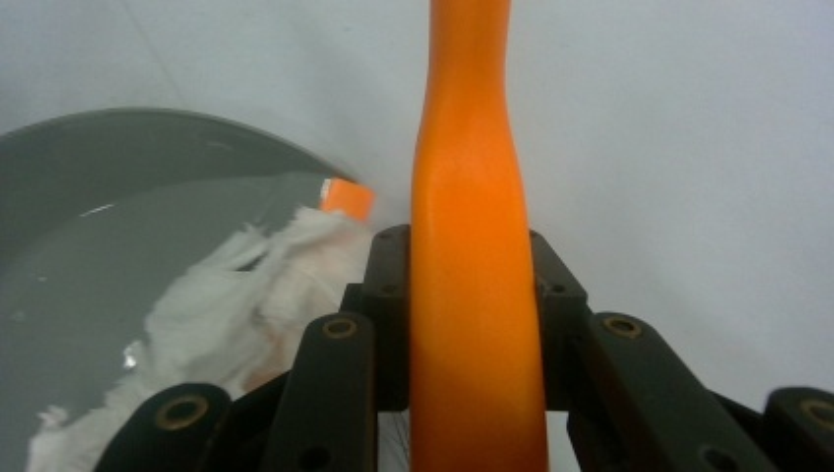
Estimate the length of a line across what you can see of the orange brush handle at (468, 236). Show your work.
True size: about 2.2 cm
Opposite edges: (414, 236), (528, 236)
Apparent size = 528 - 414 = 114 px
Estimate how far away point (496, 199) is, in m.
0.084
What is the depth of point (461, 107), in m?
0.091
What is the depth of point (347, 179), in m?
0.170
